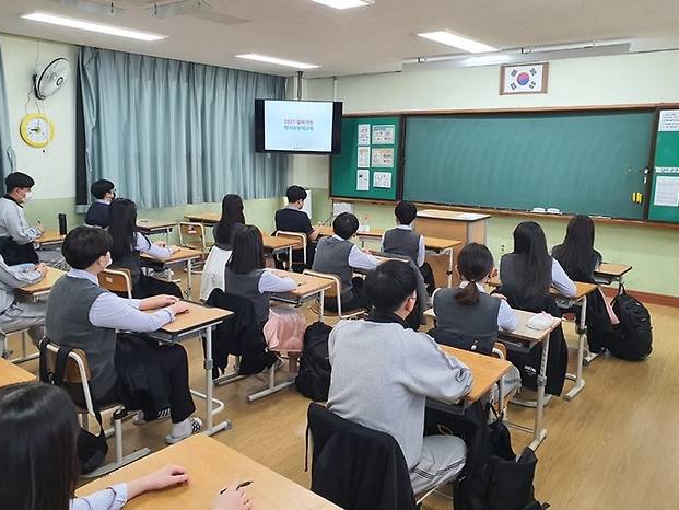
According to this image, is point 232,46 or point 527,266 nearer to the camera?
point 527,266

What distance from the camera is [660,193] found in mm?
6142

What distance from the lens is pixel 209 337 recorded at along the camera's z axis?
303 cm

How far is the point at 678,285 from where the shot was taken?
247 inches

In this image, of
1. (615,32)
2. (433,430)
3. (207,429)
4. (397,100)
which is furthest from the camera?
(397,100)

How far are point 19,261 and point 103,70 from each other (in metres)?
2.66

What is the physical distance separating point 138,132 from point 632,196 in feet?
19.2

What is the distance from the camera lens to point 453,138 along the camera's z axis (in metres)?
7.48

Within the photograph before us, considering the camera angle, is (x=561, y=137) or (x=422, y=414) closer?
(x=422, y=414)

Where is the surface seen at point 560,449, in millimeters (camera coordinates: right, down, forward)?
(1222, 1074, 3183)

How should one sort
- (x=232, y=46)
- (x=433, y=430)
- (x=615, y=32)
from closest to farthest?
(x=433, y=430) → (x=615, y=32) → (x=232, y=46)

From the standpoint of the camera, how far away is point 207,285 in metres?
3.98

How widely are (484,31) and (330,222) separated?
4093mm

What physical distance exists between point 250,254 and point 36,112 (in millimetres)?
4169

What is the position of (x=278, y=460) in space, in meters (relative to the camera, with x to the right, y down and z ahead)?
(-0.32, 1.08, 3.00)

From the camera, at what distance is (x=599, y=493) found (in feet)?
9.07

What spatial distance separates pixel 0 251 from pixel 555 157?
19.3 feet

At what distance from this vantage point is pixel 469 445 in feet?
7.32

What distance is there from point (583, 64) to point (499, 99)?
1.00 meters

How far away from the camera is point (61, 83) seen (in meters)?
6.23

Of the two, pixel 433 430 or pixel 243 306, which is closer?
pixel 433 430

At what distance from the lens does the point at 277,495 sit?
1.41 meters

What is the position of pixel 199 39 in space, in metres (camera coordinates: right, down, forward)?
(-1.46, -2.24, 5.95)
